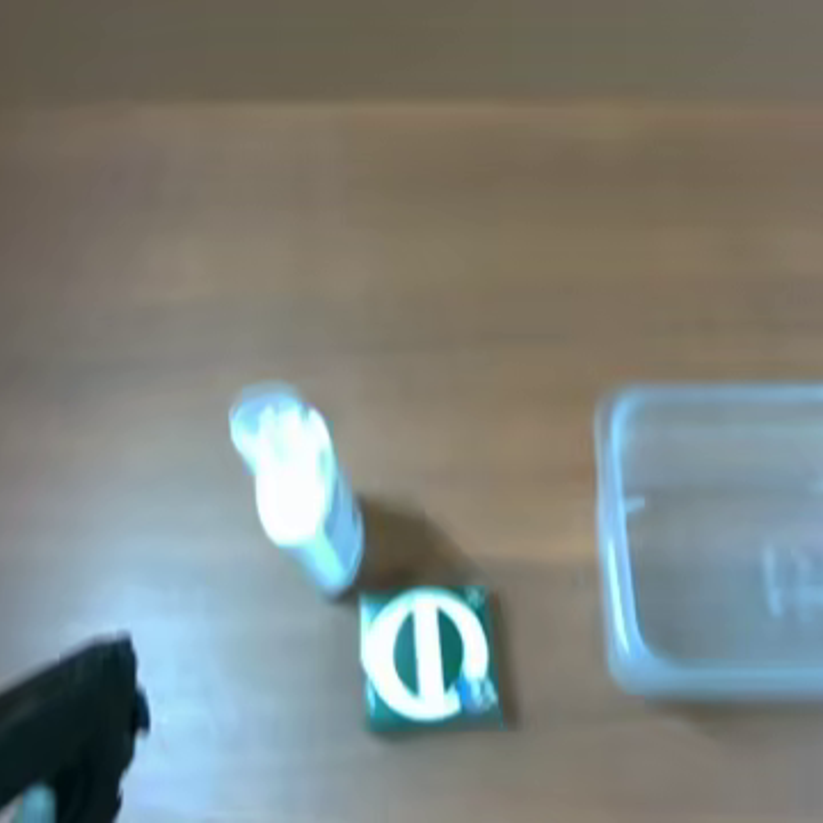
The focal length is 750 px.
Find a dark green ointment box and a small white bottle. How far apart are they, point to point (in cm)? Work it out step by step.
Dark green ointment box: pixel (430, 664), depth ≈ 35.0 cm
Small white bottle: pixel (307, 506), depth ≈ 31.3 cm
Difference in the image plane ≈ 9.3 cm
Depth difference = 35.0 - 31.3 = 3.7 cm
Straight-line distance = sqrt(difference in the image plane^2 + depth difference^2) = sqrt(9.3^2 + 3.7^2) = 10.0 cm
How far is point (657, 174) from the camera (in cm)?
55.2
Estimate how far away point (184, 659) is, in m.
0.375
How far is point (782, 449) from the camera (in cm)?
38.1
